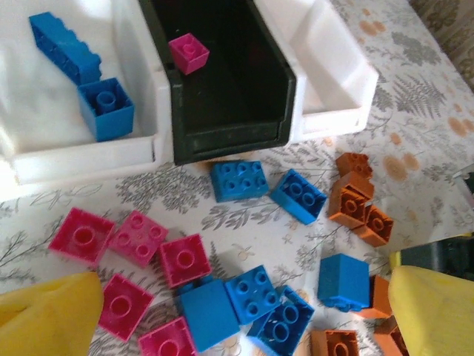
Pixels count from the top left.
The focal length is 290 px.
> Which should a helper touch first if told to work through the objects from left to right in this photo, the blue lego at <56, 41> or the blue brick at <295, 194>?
The blue lego
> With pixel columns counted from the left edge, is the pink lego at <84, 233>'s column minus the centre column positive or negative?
Negative
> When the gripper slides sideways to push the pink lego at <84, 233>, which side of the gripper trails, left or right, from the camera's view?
Right
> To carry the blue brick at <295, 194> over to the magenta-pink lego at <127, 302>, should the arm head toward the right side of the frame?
No
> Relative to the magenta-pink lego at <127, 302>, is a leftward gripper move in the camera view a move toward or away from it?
Toward
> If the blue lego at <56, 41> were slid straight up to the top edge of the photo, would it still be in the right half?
No
